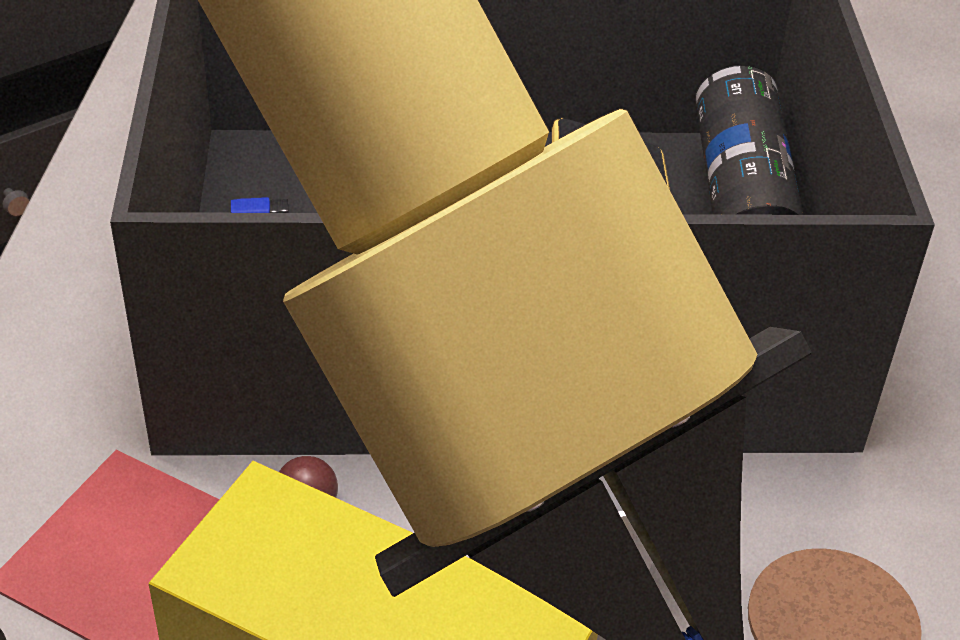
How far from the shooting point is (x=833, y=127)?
2.968 feet

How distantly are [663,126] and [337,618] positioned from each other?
1.695 feet

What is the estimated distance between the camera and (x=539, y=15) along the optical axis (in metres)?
1.004

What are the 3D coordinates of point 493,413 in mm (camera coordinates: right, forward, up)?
(3, 299, -18)

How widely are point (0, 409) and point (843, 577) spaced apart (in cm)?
47.5

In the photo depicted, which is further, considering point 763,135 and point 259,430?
point 763,135

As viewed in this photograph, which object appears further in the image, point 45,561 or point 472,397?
point 45,561

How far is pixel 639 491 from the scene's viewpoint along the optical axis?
321mm

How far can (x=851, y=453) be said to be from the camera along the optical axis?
870mm

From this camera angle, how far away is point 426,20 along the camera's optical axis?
0.984ft

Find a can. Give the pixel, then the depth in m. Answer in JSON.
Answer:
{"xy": [746, 144], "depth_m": 0.933}

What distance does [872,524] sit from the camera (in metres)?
0.834

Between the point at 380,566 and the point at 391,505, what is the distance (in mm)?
512

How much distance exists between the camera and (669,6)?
1.003m

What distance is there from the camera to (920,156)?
107.0 cm

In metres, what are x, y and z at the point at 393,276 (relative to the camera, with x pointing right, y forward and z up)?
(-0.017, 0.295, 0.008)

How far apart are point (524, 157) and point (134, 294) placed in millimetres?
492
